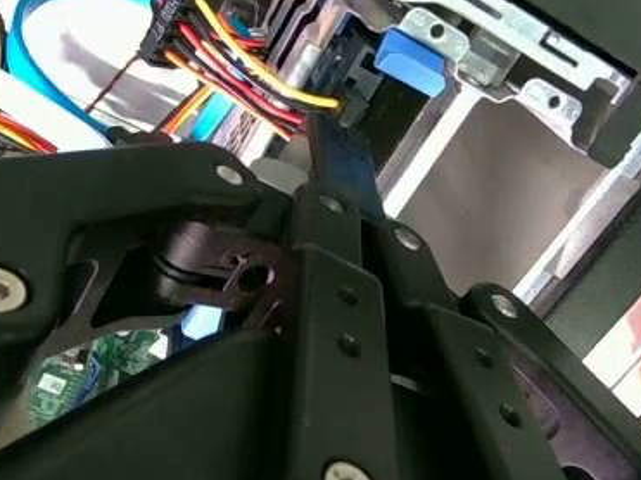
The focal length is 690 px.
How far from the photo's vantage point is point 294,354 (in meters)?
0.081

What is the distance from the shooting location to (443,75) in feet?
0.525

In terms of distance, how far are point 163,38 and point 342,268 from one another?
8.9 cm

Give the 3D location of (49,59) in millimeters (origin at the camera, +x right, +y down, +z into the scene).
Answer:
(-125, -83, 302)

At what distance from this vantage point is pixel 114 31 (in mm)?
298

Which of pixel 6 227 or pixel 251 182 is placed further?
pixel 251 182

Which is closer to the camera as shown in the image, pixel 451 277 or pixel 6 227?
pixel 6 227

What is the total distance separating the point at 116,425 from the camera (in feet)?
0.223

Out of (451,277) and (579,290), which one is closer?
(579,290)

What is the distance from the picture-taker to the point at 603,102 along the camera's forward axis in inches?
6.45

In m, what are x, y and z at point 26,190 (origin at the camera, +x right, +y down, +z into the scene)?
(-0.037, -0.006, 0.084)

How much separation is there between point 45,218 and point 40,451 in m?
0.030

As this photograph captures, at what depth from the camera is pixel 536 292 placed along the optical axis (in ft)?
0.612

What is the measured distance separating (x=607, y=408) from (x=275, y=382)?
0.182ft

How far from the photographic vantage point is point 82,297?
9.6 cm

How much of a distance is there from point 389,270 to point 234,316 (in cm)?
2.8

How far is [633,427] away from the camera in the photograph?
105 mm

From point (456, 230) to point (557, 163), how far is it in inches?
2.29

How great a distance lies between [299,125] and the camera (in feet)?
0.529

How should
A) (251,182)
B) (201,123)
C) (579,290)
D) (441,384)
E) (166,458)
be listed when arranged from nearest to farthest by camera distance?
(166,458) < (441,384) < (251,182) < (579,290) < (201,123)

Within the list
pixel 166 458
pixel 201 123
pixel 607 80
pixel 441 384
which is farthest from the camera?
pixel 201 123

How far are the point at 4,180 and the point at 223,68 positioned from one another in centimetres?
8.4

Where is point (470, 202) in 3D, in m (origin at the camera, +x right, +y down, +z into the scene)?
(0.058, -0.015, 0.269)
